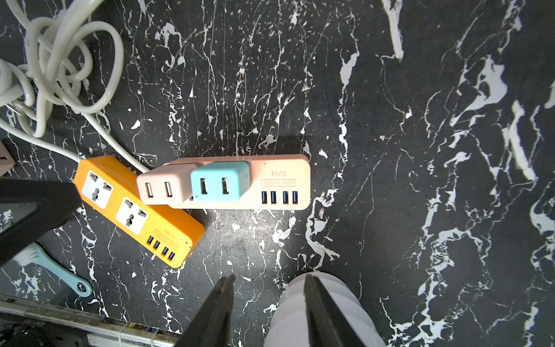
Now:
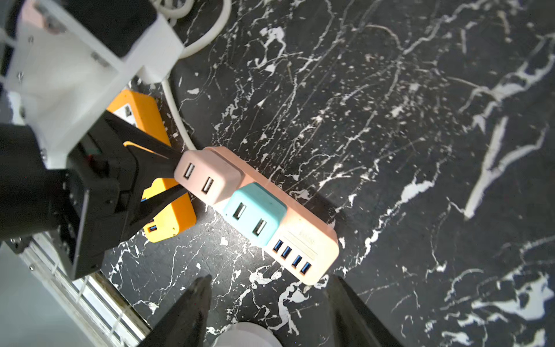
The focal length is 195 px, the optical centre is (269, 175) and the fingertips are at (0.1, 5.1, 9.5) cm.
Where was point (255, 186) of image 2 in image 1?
[213, 163]
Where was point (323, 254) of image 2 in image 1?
[300, 176]
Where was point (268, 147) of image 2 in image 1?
[219, 123]
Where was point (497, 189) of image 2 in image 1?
[407, 18]
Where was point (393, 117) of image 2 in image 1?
[295, 25]
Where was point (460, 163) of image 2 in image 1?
[367, 20]
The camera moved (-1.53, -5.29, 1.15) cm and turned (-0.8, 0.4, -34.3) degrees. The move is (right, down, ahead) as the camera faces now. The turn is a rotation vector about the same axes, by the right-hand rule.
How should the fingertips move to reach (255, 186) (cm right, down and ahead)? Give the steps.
In image 1: (213, 163)
Lens distortion: small
With the camera's turn undone = (213, 163) rotated by (0.8, -0.4, 34.3) degrees = (229, 130)
Parallax in y = 130 - 186 = -56 px
Pixels from centre = 130 - 175 = -45 px
Depth = (focal length · move down - pixels from centre · move ahead) / parallax = (195 · (-5.29) - (-45) · 1.15) / (-56) = (-1031.55 - (-51.75)) / (-56) = -979.8 / (-56) = 17.5 cm
Right of the camera = (x - centre x) · depth / focal length = (255 - 269) · 17.5 / 195 = -1.3 cm
Down from the camera = (y - centre y) · depth / focal length = (186 - 175) · 17.5 / 195 = 1.0 cm
Offset = (right, down, depth) - fingertips = (-1.3, 1.0, 17.5) - (0.1, 5.1, 9.5) = (-1.4, -4.1, 8.0) cm
Would closing now pinch that exact spot? no
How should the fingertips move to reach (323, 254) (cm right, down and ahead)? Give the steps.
In image 1: (300, 176)
Lens distortion: small, but non-square pixels can throw off triangulation
Estimated depth ≈ 17.8 cm
Right of the camera ≈ 5.0 cm
Down from the camera ≈ 6.8 cm
Offset = (right, down, depth) - fingertips = (5.0, 6.8, 17.8) - (0.1, 5.1, 9.5) = (4.9, 1.7, 8.3) cm
Would closing now pinch that exact spot? no
